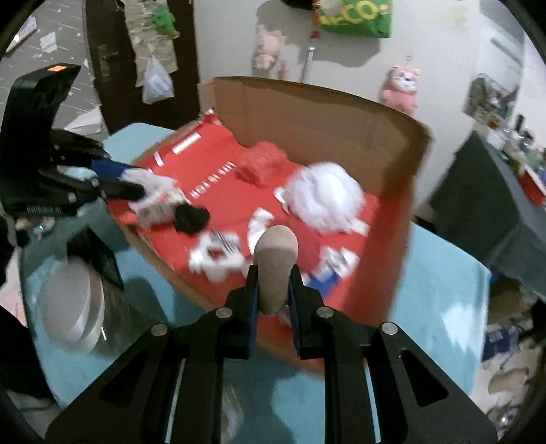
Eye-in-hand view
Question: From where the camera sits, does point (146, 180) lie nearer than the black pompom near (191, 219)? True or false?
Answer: True

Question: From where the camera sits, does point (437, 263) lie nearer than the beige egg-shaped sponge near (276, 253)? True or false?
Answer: False

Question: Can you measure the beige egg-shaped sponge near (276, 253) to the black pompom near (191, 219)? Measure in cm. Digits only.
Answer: 15.6

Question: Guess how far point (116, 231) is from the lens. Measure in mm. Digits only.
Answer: 255

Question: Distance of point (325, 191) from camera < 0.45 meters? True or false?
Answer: True

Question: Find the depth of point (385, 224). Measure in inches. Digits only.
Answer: 9.6

